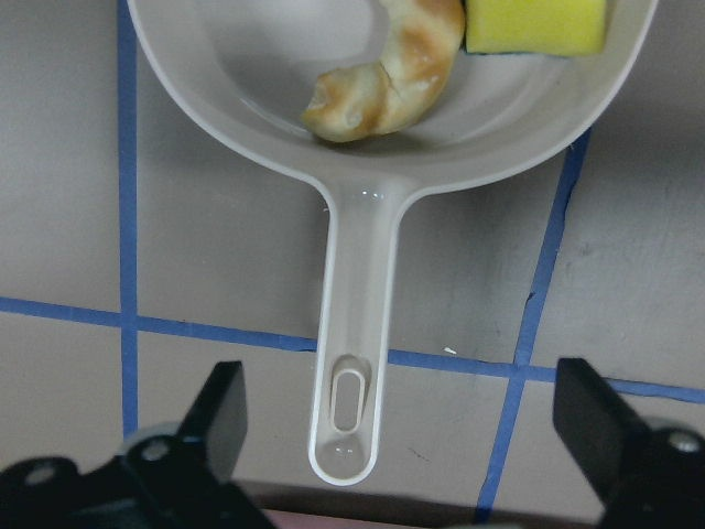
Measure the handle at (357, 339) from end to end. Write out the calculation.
Real size ≈ 14.1 cm
Opposite edges: (348, 483), (369, 179)
Apparent size = √((369 − 348)² + (483 − 179)²) = 305 px
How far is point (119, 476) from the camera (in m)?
0.094
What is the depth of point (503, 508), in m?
0.346
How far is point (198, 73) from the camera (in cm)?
24.2
